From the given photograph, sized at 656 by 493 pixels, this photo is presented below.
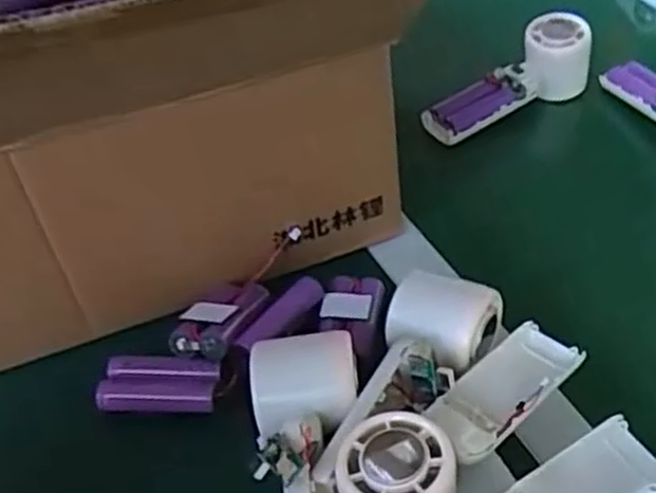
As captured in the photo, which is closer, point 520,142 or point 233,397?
point 233,397

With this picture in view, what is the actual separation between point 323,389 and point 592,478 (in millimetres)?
151

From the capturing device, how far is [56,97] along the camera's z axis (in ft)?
1.224

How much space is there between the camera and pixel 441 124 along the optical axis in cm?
65.7

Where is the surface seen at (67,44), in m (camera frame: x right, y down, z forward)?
(-0.095, -0.074, 0.330)

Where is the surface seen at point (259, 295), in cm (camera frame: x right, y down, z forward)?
(-4.2, 3.3, 53.4)

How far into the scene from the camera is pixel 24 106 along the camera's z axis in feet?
1.223

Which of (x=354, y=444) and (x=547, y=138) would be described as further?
(x=547, y=138)

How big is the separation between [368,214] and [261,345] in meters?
0.138

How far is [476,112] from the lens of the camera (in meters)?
0.652

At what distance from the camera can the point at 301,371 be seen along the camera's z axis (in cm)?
44.2

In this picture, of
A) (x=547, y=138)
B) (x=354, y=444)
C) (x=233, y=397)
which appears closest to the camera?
(x=354, y=444)

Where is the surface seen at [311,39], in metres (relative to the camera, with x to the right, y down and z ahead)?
(-0.005, -0.098, 0.401)

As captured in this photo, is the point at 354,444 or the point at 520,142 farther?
the point at 520,142

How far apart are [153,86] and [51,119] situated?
53 millimetres

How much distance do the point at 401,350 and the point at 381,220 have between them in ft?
0.453

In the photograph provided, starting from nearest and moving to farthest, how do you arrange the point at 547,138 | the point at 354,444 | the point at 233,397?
the point at 354,444 < the point at 233,397 < the point at 547,138

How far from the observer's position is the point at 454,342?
17.64 inches

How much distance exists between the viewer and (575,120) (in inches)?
28.72

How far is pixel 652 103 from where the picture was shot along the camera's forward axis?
0.662 meters

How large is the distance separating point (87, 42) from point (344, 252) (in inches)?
10.50

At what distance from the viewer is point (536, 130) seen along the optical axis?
2.495 feet

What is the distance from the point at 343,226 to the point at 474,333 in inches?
5.29
